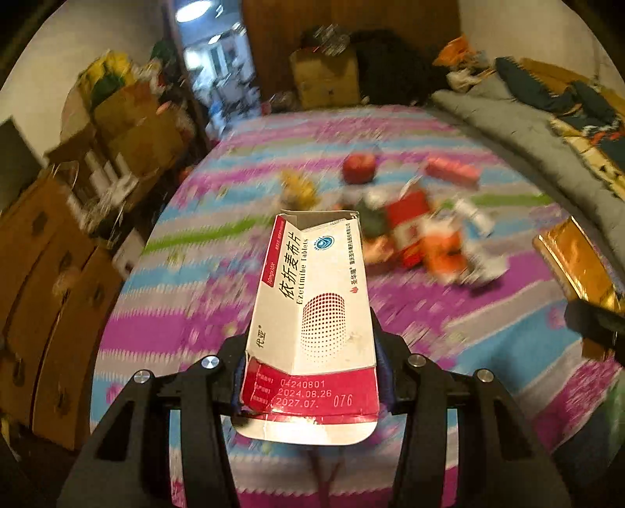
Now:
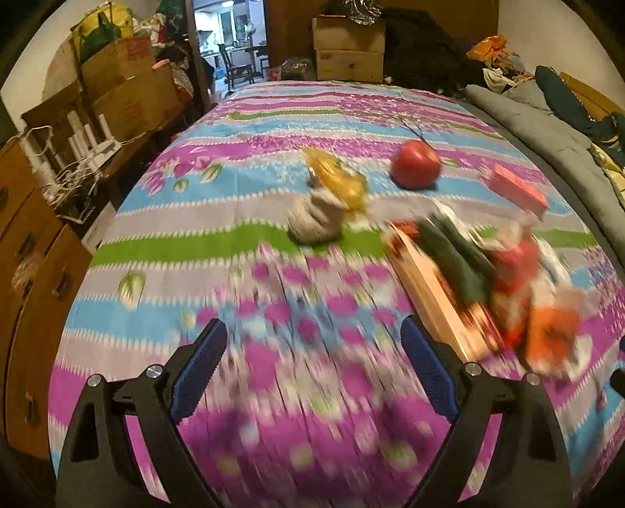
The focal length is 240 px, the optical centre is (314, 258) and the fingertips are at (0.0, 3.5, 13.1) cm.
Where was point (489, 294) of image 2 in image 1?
[387, 230]
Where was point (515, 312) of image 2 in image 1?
[405, 237]
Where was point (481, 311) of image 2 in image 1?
[380, 240]
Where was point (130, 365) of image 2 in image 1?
[174, 299]
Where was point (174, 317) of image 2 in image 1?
[204, 267]
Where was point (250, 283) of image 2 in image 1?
[250, 244]
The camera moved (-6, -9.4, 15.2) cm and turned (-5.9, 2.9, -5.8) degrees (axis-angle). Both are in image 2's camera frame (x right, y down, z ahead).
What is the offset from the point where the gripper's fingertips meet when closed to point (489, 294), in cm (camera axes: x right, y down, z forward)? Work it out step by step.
In image 1: (387, 230)
Lens distortion: too large to triangulate
Estimated depth ≈ 16.5 cm
Right of the camera ≈ 15.1 cm
Down from the camera ≈ 3.1 cm
Offset = (right, down, depth) − fingertips = (15.1, 3.1, 16.5) − (0.0, 3.5, 13.1) = (15.1, -0.4, 3.4) cm
Between the fingers? no
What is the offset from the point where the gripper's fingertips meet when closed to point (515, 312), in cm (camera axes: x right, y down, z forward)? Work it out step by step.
In image 1: (405, 237)
Lens distortion: too large to triangulate
Estimated depth ≈ 14.5 cm
Right of the camera ≈ 16.9 cm
Down from the camera ≈ 4.6 cm
Offset = (right, down, depth) − fingertips = (16.9, 4.6, 14.5) − (0.0, 3.5, 13.1) = (16.9, 1.1, 1.4) cm
Between the fingers? no
